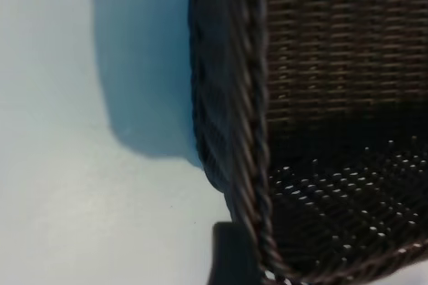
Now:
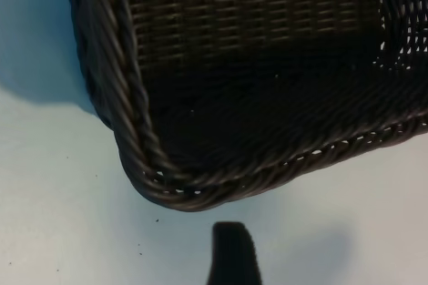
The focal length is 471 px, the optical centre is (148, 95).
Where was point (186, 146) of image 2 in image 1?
[293, 225]
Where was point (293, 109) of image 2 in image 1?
[396, 187]
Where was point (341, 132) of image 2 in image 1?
out of view
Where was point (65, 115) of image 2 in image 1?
[173, 168]
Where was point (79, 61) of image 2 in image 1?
[192, 121]
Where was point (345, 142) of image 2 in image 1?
out of view
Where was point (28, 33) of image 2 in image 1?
[150, 96]
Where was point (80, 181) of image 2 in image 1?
[180, 225]
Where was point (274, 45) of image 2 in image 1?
[380, 107]
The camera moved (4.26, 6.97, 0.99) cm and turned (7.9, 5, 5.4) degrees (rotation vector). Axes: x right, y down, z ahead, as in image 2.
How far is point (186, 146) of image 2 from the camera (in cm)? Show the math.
Match in image 1: (293, 225)
Lens distortion: small
With the camera's turn undone = (293, 225) rotated by (-7.9, -5, -5.4) degrees = (270, 281)
Shift in y = 281 − 146 = 135 px
Pixels from centre = 281 − 95 = 186 px
Depth = (focal length × move down − pixels from centre × move ahead) / shift = (471 × 6.97 − 186 × 0.99) / 135 = (3282.87 − 184.14) / 135 = 3098.73 / 135 = 23.0 cm
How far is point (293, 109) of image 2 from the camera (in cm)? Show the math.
Match in image 1: (396, 187)
Lens distortion: small
With the camera's turn undone = (396, 187) rotated by (-7.9, -5, -5.4) degrees = (363, 229)
Shift in y = 229 − 109 = 120 px
Pixels from centre = 229 − 95 = 134 px
Depth = (focal length × move down − pixels from centre × move ahead) / shift = (471 × 6.97 − 134 × 0.99) / 120 = (3282.87 − 132.66) / 120 = 3150.21 / 120 = 26.3 cm
